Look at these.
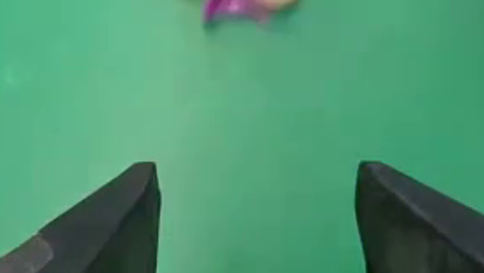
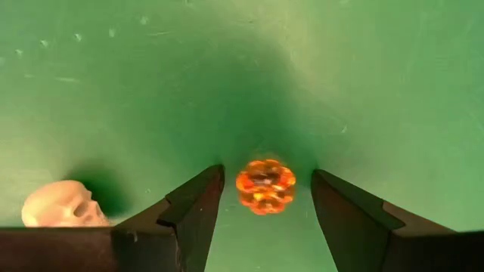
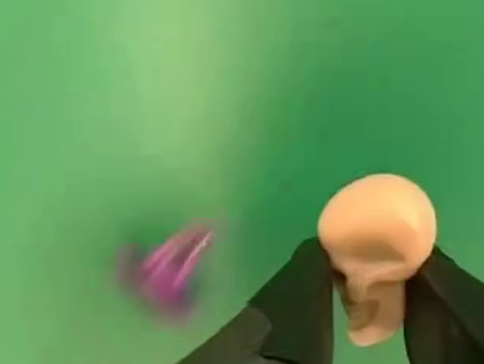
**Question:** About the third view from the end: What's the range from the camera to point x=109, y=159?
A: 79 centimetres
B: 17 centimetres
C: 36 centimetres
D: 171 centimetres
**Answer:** B

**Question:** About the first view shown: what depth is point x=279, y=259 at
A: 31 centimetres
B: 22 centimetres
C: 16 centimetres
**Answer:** C

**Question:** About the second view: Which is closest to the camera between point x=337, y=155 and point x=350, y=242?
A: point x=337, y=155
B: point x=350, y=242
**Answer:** B

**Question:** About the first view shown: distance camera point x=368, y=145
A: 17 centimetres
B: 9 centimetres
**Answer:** A

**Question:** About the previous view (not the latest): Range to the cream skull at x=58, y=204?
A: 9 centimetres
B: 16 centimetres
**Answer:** A

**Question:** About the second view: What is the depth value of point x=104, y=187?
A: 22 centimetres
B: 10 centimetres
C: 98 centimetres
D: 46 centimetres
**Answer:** B

